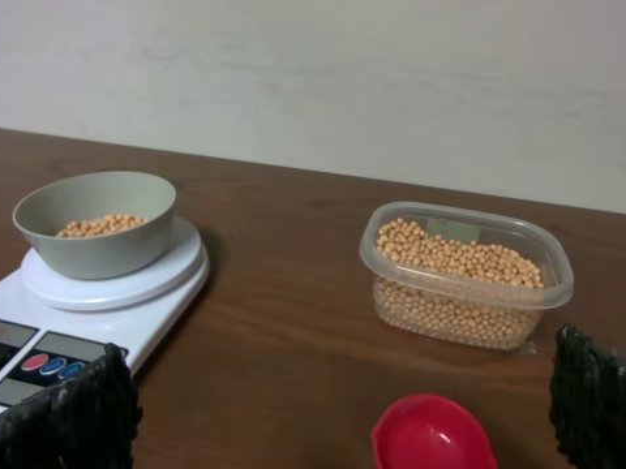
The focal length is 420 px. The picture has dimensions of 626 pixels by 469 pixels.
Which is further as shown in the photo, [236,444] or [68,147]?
[68,147]

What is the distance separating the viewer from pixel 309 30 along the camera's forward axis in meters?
0.55

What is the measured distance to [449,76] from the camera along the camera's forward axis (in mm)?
530

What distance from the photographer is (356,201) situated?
55.5 cm

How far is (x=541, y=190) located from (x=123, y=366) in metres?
0.60

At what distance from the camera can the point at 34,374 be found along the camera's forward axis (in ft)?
0.93

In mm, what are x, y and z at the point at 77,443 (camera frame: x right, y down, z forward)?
(-43, 39, 80)

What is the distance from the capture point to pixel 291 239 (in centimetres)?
46.9

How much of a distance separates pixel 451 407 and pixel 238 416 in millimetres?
137

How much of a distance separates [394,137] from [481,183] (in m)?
0.14

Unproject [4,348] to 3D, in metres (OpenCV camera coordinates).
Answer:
(-0.212, 0.079, 0.298)

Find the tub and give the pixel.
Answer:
[466, 276]

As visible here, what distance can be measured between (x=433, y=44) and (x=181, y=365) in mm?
461

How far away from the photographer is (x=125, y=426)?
3.74 inches

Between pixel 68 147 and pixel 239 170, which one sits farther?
pixel 68 147

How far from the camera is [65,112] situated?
0.70 metres

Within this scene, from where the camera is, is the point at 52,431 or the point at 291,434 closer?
the point at 52,431

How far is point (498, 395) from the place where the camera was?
0.30 metres
